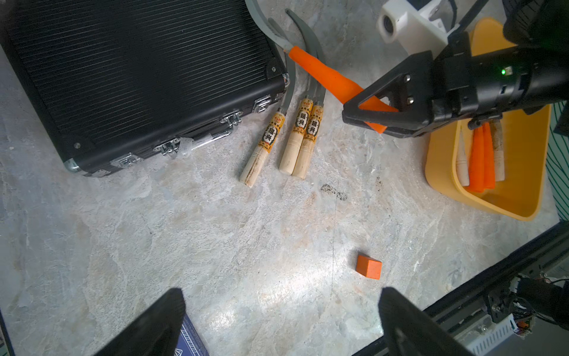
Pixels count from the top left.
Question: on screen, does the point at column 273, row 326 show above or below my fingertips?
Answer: below

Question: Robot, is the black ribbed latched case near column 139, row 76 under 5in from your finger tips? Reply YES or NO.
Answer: NO

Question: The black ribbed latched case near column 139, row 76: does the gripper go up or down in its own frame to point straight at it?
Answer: up

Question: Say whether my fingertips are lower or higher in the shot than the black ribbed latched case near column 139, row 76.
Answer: lower

